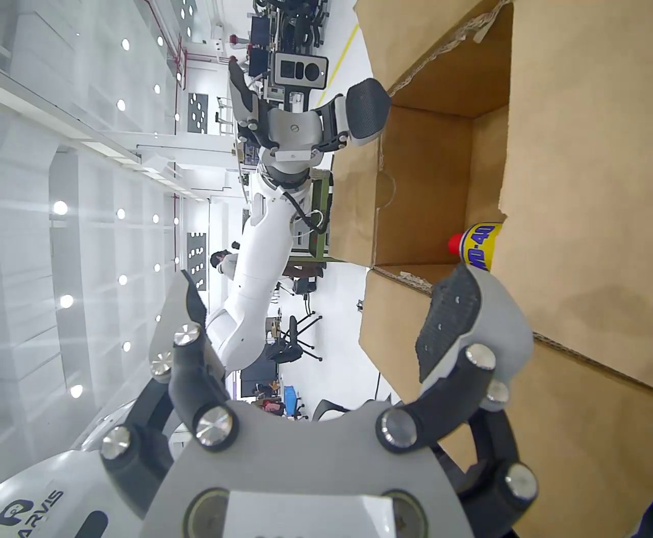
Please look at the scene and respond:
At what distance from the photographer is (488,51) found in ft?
0.651

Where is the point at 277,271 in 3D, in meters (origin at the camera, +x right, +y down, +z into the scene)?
(-0.069, 0.017, 0.397)

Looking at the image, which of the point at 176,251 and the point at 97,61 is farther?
the point at 176,251

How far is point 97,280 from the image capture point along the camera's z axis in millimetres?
4346

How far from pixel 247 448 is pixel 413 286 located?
23.5 centimetres

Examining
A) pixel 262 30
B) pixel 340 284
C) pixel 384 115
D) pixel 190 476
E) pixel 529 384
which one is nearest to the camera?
pixel 190 476

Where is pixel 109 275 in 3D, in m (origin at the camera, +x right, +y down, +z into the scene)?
(-4.109, 0.288, 4.592)

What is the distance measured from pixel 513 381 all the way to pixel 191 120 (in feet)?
24.034

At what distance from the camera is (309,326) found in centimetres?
357.1

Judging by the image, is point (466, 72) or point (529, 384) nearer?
point (529, 384)

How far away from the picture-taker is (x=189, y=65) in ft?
17.827

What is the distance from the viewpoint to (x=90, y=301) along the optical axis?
4214 mm

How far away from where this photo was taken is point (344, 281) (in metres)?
2.563

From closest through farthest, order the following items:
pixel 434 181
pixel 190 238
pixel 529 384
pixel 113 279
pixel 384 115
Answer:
pixel 529 384, pixel 384 115, pixel 434 181, pixel 113 279, pixel 190 238

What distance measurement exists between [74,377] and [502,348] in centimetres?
601.7

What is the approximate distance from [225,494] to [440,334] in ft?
0.243

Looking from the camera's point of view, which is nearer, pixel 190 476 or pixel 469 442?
pixel 190 476

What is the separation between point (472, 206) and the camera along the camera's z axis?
1.173 feet

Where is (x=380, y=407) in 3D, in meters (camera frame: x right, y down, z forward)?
(0.016, 0.039, 0.064)

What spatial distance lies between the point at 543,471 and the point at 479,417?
4.41 inches

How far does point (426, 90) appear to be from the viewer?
0.915 ft

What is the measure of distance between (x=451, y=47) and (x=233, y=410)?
0.302m

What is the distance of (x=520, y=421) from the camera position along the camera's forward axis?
13.6 cm
